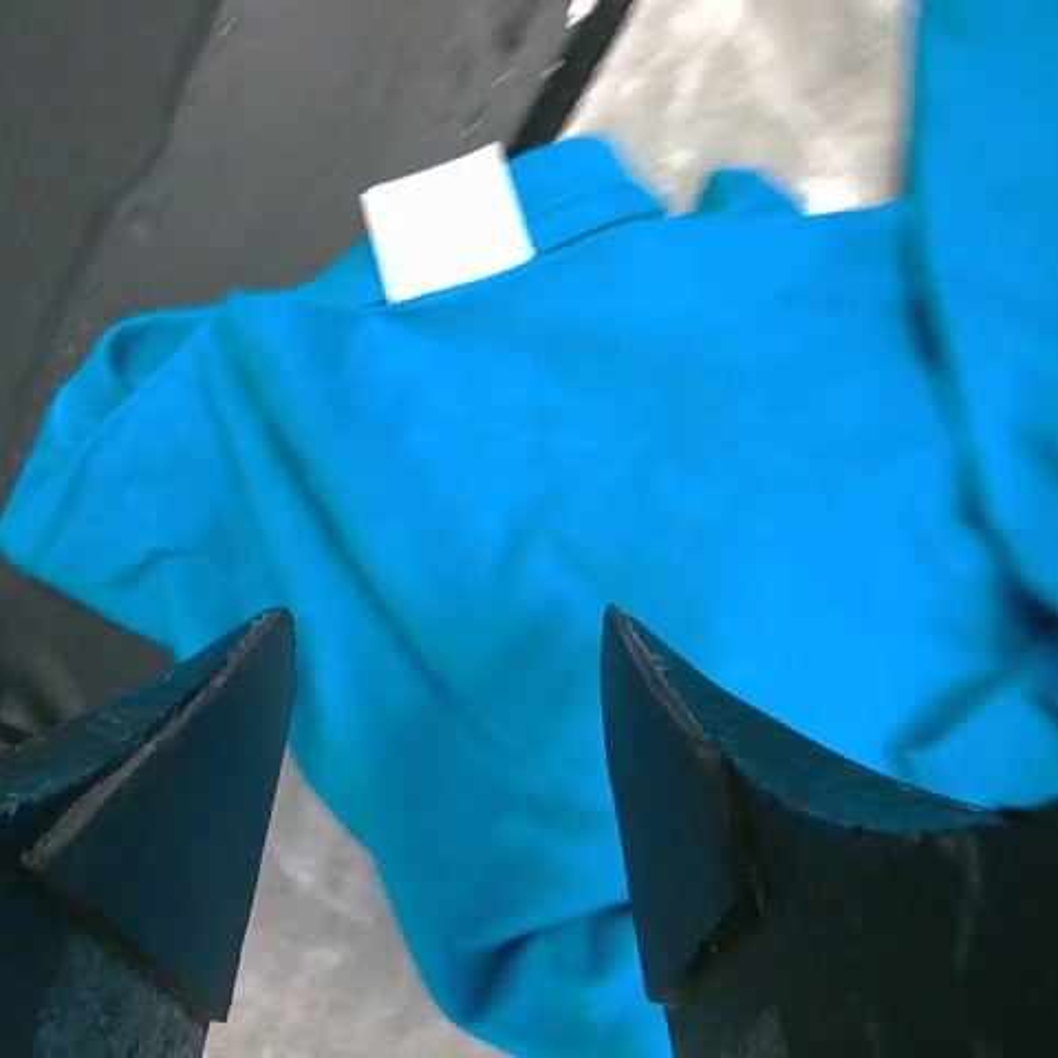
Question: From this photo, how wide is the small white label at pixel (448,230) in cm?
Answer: Something like 2.8 cm.

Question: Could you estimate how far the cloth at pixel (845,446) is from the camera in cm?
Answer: It's about 16.3 cm away.

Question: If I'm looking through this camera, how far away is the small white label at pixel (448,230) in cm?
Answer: About 16.0 cm from the camera.

